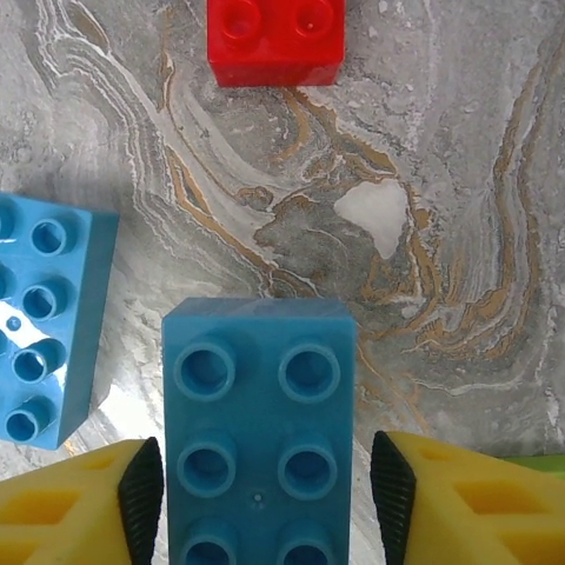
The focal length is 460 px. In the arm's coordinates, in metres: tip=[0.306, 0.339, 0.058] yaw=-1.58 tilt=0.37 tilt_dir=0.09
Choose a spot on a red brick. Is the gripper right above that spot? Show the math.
Red brick: pixel (273, 40)
Where the gripper would land: (265, 457)
Offset right in the picture ≈ 0.002 m
Offset up in the picture ≈ 0.090 m
Picture right, in the arm's axes = (cos(yaw), sin(yaw)) = (cos(-1.58), sin(-1.58)) = (-0.009, -1.000)
Picture up, in the arm's axes = (-sin(yaw), cos(yaw)) = (1.000, -0.009)
Move = offset right · picture right + offset up · picture up = 0.002 · (-0.009, -1.000) + 0.090 · (1.000, -0.009) = (0.090, -0.003) m
Target = tip + move = (0.306, 0.339) + (0.090, -0.003) = (0.396, 0.336) m
Distance to move = √(0.090² + (-0.003)²) = 0.090 m
Lined up (within 0.02 m)? 0.090 ≥ 0.02, so no
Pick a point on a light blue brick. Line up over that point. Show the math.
Light blue brick: pixel (25, 319)
Where the gripper would land: (265, 457)
Offset right in the picture ≈ -0.061 m
Offset up in the picture ≈ 0.025 m
Picture right, in the arm's axes = (cos(yaw), sin(yaw)) = (cos(-1.58), sin(-1.58)) = (-0.009, -1.000)
Picture up, in the arm's axes = (-sin(yaw), cos(yaw)) = (1.000, -0.009)
Move = offset right · picture right + offset up · picture up = -0.061 · (-0.009, -1.000) + 0.025 · (1.000, -0.009) = (0.026, 0.061) m
Target = tip + move = (0.306, 0.339) + (0.026, 0.061) = (0.332, 0.400) m
Distance to move = √(0.026² + 0.061²) = 0.066 m
Already lined up (within 0.02 m)? 0.066 ≥ 0.02, so no
